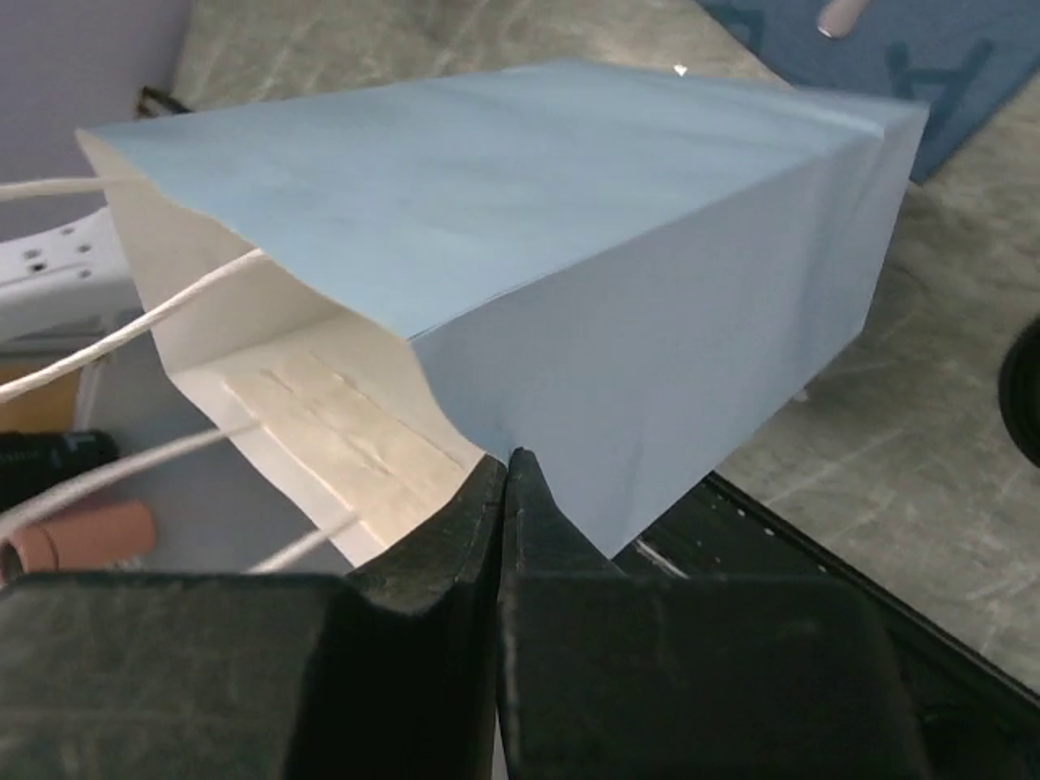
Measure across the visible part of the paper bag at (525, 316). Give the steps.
Real size ≈ 33.3 cm
Edges: (164, 365), (877, 269)
Apparent size = √((877 − 164)² + (365 − 269)²) = 719 px
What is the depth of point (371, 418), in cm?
26.4
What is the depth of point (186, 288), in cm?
27.4
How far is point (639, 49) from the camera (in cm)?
42.0
